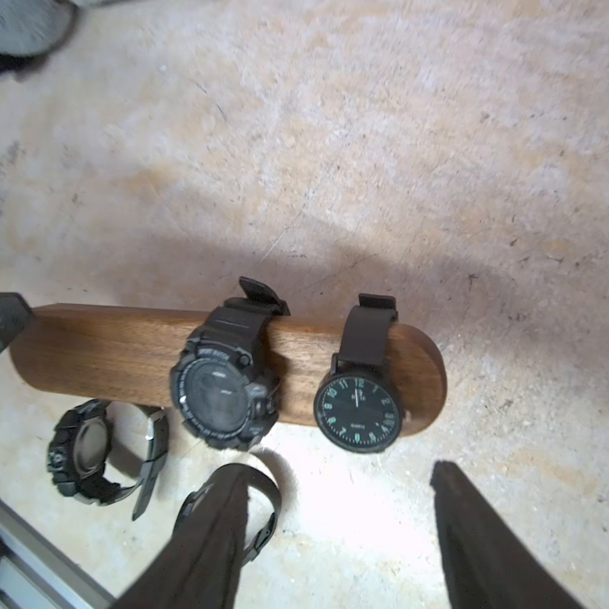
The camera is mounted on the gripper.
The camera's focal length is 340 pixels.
Prompt: Coming at the chunky black watch at (223, 377) from the side opposite the gripper: is that from the left or right in the image?
Options: right | left
Response: left

Prompt: If a person looks straight into the lens, is the round-faced black watch at (80, 445) on their right side relative to the chunky black watch at (223, 377)?
Options: yes | no
Response: yes

Prompt: Would you be wrong to say the round-faced black watch at (80, 445) is in neither the centre nor the left of the picture?
Options: yes | no
Response: yes

